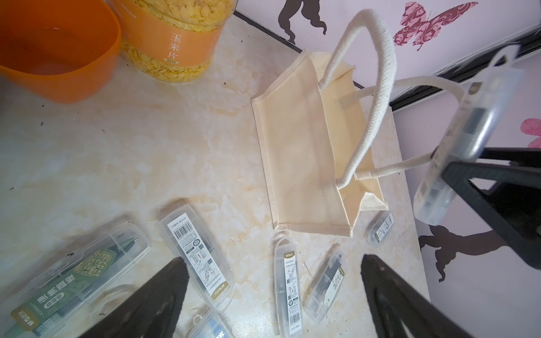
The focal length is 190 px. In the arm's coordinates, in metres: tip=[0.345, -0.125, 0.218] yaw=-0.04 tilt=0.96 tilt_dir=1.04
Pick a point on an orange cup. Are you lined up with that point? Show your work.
Orange cup: pixel (59, 37)
Going straight down, the gripper lands at: (191, 247)
Error right in the picture ≈ -0.179 m
Error up in the picture ≈ 0.224 m
Picture right, in the arm's axes = (cos(yaw), sin(yaw)) = (cos(-0.04), sin(-0.04)) = (0.999, -0.040)
Picture up, in the arm's axes = (-sin(yaw), cos(yaw)) = (0.040, 0.999)
Move = error right · picture right + error up · picture up = -0.179 · (0.999, -0.040) + 0.224 · (0.040, 0.999) = (-0.170, 0.231) m
Target = tip + move = (0.345, -0.125) + (-0.170, 0.231) = (0.175, 0.106) m
Length of the move = √((-0.170)² + 0.231²) = 0.287 m
Lined up (within 0.02 m)? 0.287 ≥ 0.02, so no
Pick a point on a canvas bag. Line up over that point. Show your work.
Canvas bag: pixel (310, 122)
Going straight down, the gripper lands at: (191, 247)
Error right in the picture ≈ 0.116 m
Error up in the picture ≈ 0.153 m
Picture right, in the arm's axes = (cos(yaw), sin(yaw)) = (cos(-0.04), sin(-0.04)) = (0.999, -0.040)
Picture up, in the arm's axes = (-sin(yaw), cos(yaw)) = (0.040, 0.999)
Move = error right · picture right + error up · picture up = 0.116 · (0.999, -0.040) + 0.153 · (0.040, 0.999) = (0.122, 0.148) m
Target = tip + move = (0.345, -0.125) + (0.122, 0.148) = (0.467, 0.023) m
Length of the move = √(0.122² + 0.148²) = 0.192 m
Lined up before moving (within 0.02 m)? 0.192 ≥ 0.02, so no
